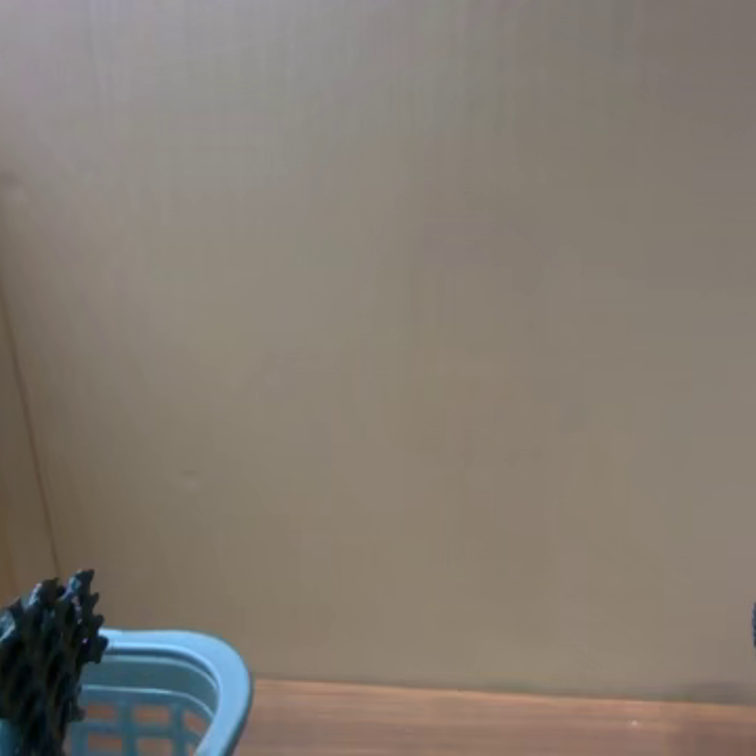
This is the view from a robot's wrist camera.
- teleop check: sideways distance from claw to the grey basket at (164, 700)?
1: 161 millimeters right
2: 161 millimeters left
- 2
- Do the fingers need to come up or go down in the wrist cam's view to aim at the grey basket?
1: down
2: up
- 1
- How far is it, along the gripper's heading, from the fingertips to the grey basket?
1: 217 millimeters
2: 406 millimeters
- 1
